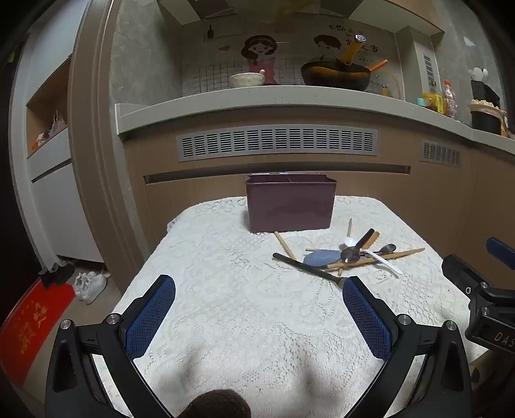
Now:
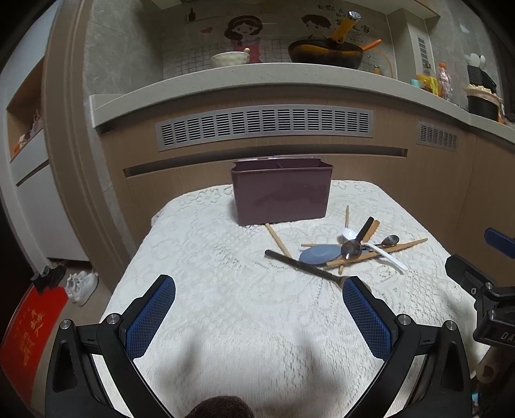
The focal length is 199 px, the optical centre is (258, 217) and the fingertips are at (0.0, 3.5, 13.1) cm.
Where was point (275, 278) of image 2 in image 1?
[281, 277]
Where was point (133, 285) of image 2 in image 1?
[149, 279]
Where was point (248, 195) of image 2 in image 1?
[259, 205]
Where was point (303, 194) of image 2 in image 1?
[309, 207]
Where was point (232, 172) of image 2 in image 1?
[246, 184]
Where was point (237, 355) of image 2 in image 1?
[242, 339]
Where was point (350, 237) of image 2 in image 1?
[350, 244]
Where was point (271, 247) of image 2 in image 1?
[278, 251]
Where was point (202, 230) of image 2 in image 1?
[217, 235]
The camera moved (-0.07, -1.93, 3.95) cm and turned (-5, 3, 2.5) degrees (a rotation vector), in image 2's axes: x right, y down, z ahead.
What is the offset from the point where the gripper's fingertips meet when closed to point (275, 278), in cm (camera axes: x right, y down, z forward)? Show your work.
Match in image 1: (281, 277)
Lens distortion: small
Without the rotation = (281, 277) rotated by (5, -3, -2.5) degrees = (272, 257)
Disparity in y = 257 − 278 = -21 px
Pixels from centre = 257 − 217 = 40 px
Depth = (focal length × move down − pixels from centre × move ahead) ÷ disparity = (199 × (-1.93) − 40 × 3.95) ÷ (-21) = (-384.07 − 158) ÷ (-21) = -542.07 ÷ (-21) = 25.8 cm
Right of the camera ≈ 2.3 cm
Down from the camera ≈ 8.2 cm
Offset = (right, down, depth) − fingertips = (2.3, 8.2, 25.8) − (0.0, 3.5, 13.1) = (2.3, 4.7, 12.7) cm
Between the fingers? no
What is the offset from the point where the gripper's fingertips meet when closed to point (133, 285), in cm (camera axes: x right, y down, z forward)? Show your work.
Match in image 1: (149, 279)
Lens distortion: too large to triangulate
Depth by eye ≈ 25.5 cm
Right of the camera ≈ -19.7 cm
Down from the camera ≈ 10.8 cm
Offset = (right, down, depth) − fingertips = (-19.7, 10.8, 25.5) − (0.0, 3.5, 13.1) = (-19.7, 7.3, 12.4) cm
Between the fingers? no
